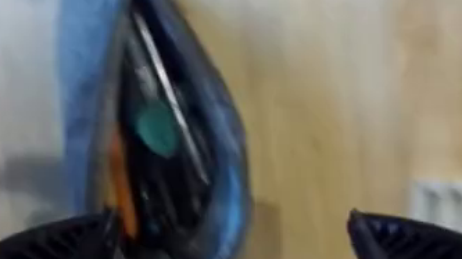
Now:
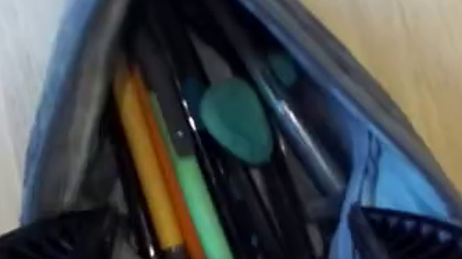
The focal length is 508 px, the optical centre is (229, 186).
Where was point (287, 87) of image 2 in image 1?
[191, 111]
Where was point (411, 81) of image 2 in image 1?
[275, 102]
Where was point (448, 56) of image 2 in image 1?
[302, 87]
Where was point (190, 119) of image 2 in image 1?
[127, 126]
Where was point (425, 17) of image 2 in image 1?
[291, 57]
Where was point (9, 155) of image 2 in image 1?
out of view
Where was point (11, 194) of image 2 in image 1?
out of view
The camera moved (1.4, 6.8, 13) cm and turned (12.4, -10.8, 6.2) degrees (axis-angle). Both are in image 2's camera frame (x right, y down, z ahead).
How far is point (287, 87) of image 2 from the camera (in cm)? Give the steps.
Match in image 1: (191, 111)
Lens distortion: small
Corrected for the turn = (191, 111) rotated by (-12.4, 10.8, -6.2) degrees = (285, 221)
Disparity in y = 221 - 87 = 134 px
Pixels from centre = 221 - 186 = 35 px
Depth = (focal length * move down - pixels from centre * move ahead) / disparity = (508 * 6.8 - 35 * 13) / 134 = (3454.4 - 455) / 134 = 2999.4 / 134 = 22.4 cm
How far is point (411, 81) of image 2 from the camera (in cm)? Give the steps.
Match in image 1: (275, 102)
Lens distortion: small
Corrected for the turn = (275, 102) rotated by (-12.4, 10.8, -6.2) degrees = (370, 202)
Disparity in y = 202 - 81 = 121 px
Pixels from centre = 202 - 186 = 16 px
Depth = (focal length * move down - pixels from centre * move ahead) / disparity = (508 * 6.8 - 16 * 13) / 121 = (3454.4 - 208) / 121 = 3246.4 / 121 = 26.8 cm
